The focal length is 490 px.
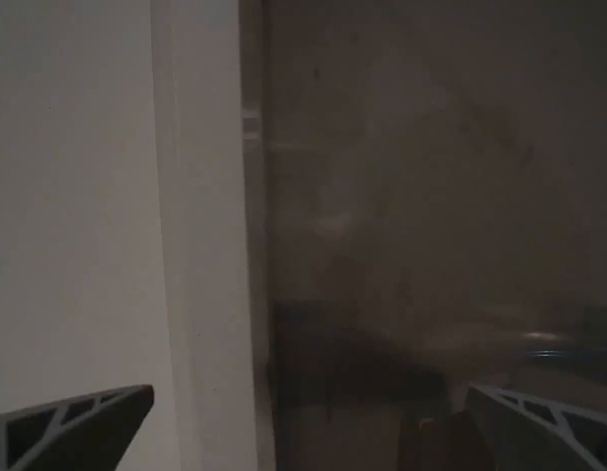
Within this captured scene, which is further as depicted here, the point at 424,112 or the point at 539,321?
the point at 539,321

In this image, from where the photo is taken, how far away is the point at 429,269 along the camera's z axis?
0.379 ft

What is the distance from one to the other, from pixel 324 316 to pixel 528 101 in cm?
8.1

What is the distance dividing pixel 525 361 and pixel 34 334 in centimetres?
39.8

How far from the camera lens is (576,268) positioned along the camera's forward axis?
139mm

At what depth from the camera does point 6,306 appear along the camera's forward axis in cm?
39.0

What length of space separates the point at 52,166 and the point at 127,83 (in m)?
0.095

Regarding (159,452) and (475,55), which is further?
(159,452)

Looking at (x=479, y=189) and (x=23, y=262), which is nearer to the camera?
(x=479, y=189)

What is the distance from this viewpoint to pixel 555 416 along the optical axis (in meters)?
0.084

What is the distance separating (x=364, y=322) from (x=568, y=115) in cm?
8.7

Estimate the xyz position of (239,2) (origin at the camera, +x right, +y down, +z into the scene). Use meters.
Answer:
(-0.012, -0.045, 0.093)

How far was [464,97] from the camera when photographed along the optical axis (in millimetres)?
118

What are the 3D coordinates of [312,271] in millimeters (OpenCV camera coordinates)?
(2, 8, 102)

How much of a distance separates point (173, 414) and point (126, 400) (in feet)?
1.222

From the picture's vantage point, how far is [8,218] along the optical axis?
388 millimetres

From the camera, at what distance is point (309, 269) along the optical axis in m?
0.102

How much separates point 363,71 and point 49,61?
379mm

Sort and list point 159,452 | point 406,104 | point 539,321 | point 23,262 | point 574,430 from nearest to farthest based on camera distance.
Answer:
1. point 574,430
2. point 406,104
3. point 539,321
4. point 23,262
5. point 159,452

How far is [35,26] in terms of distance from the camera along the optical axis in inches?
15.20

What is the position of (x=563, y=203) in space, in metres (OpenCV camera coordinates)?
(0.075, -0.009, 0.136)

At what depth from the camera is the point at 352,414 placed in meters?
0.107

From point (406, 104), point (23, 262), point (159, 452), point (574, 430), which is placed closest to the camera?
point (574, 430)
